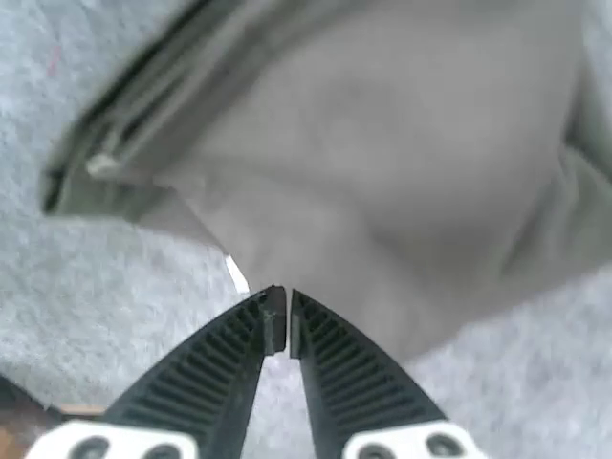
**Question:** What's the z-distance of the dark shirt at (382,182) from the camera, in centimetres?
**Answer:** It's about 17.1 cm away.

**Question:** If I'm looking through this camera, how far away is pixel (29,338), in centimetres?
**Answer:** Close to 22.5 cm.

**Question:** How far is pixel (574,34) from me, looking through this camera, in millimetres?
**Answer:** That's 142 mm.

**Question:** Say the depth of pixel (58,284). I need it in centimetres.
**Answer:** Roughly 20.6 cm from the viewpoint.

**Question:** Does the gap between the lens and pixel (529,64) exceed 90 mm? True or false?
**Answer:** True.

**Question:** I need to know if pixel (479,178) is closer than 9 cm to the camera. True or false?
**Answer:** False.

